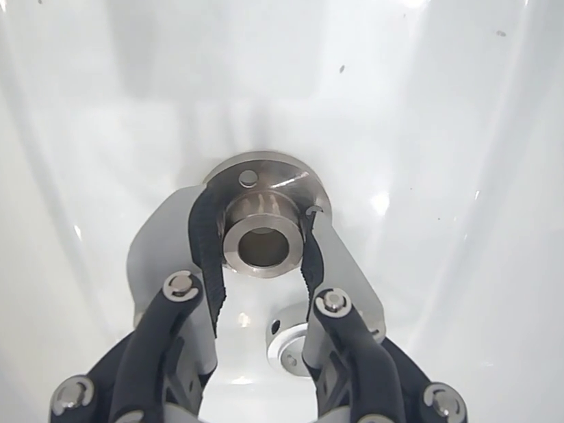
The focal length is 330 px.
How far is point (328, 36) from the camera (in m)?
0.10
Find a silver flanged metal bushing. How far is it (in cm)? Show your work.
Position in the image: (265, 194)
Edge pixels: (257, 152), (286, 271)
Size in the image = √((286 - 257)² + (271 - 152)²) = 122 px
True size ≈ 4.8 cm
Distance = focal length × true size / size in the image = 330 × 4.8 / 122 = 13.0 cm
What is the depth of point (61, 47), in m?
0.10
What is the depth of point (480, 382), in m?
0.22
